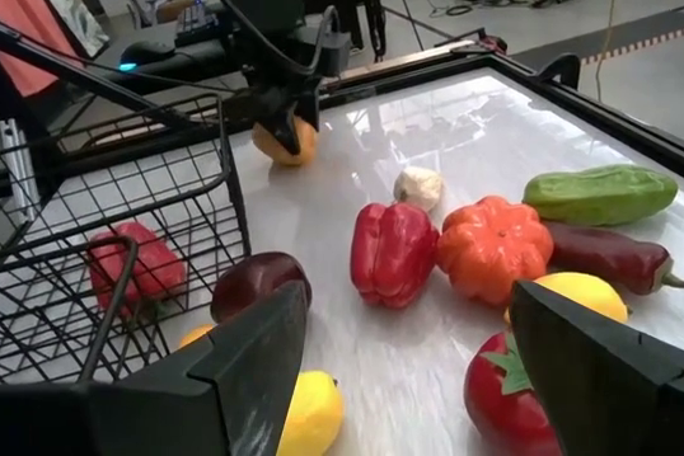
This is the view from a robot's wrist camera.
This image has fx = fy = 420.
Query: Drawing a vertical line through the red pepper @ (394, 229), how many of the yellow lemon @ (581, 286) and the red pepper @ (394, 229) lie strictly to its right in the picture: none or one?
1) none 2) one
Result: 2) one
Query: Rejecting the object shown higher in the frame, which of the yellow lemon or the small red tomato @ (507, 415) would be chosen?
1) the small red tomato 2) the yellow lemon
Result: 1) the small red tomato
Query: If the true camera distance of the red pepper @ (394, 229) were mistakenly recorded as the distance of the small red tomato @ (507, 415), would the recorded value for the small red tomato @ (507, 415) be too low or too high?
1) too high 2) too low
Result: 1) too high
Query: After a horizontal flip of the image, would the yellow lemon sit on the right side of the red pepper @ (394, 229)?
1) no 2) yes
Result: 1) no
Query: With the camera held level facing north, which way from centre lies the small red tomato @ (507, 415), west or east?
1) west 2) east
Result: 2) east
